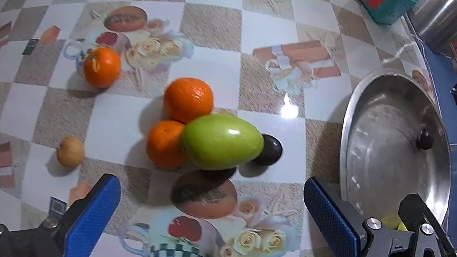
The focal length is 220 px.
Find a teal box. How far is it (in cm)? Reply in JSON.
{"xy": [385, 4], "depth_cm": 23.1}
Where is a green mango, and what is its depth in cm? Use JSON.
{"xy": [213, 140], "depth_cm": 12.8}
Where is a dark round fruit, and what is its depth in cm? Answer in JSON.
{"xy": [271, 153], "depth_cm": 16.6}
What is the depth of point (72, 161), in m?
0.15
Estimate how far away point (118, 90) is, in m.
0.19
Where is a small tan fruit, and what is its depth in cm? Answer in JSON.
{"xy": [71, 149], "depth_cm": 15.1}
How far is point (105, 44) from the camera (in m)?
0.21
